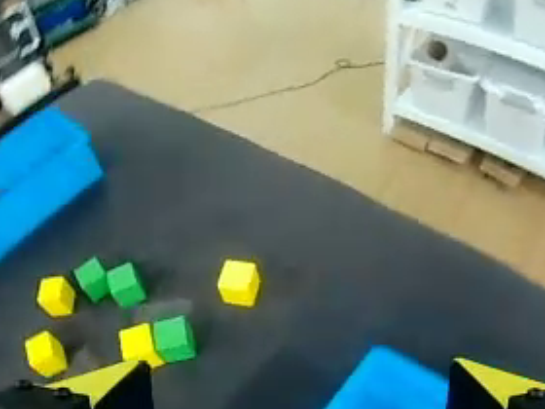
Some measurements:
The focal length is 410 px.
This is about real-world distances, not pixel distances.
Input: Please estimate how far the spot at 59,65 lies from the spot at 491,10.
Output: approximately 306.9cm
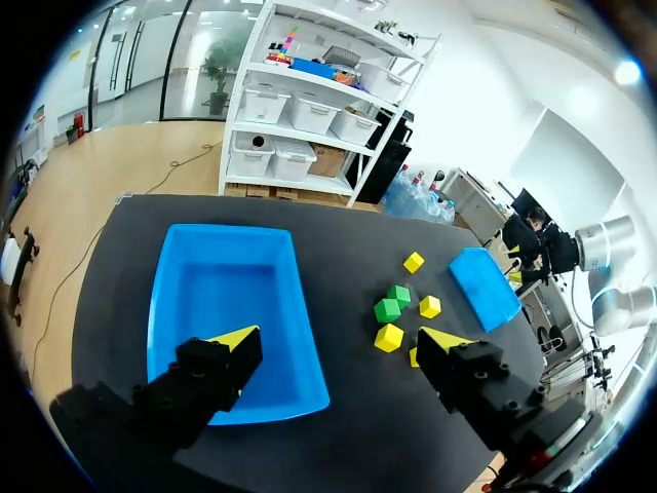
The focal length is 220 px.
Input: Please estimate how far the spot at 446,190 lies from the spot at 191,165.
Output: approximately 295.0cm
